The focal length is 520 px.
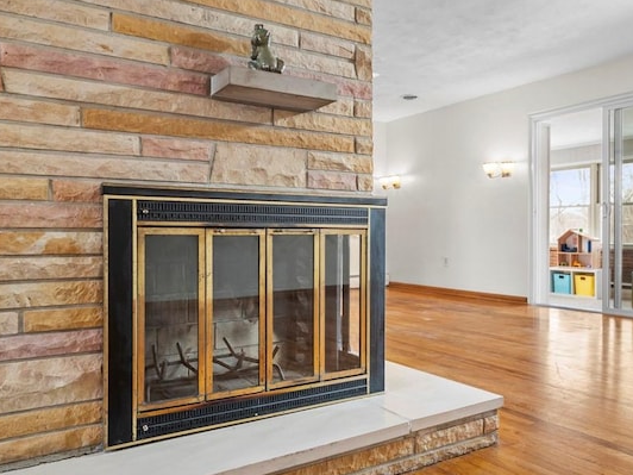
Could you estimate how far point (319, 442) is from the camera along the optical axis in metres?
1.62

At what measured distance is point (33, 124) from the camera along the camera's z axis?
1521mm

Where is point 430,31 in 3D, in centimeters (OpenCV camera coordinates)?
(96, -173, 432)

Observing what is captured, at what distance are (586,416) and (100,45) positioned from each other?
7.75ft

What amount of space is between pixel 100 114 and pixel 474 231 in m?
5.68

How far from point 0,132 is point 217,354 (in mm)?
930

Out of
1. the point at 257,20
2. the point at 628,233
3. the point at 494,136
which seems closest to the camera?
the point at 257,20

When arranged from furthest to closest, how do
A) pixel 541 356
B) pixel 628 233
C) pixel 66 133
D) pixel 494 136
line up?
1. pixel 494 136
2. pixel 628 233
3. pixel 541 356
4. pixel 66 133

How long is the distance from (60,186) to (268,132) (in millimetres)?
727

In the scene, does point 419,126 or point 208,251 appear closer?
point 208,251

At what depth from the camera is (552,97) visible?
223 inches

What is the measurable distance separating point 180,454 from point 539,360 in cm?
250

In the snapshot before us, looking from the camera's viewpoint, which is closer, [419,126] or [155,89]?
[155,89]

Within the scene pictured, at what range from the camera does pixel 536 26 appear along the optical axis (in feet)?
13.8

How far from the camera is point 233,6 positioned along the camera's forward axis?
1.85 m

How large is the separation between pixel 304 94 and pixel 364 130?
438 millimetres

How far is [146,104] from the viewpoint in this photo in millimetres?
1688

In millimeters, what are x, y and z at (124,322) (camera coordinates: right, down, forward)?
(-584, 257, 1596)

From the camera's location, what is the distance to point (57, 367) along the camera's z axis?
1550 mm

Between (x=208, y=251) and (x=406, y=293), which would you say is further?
(x=406, y=293)

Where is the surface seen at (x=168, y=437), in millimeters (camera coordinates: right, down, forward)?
(-463, 626, 1641)

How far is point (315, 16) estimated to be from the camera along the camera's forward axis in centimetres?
201

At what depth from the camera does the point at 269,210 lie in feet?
5.99
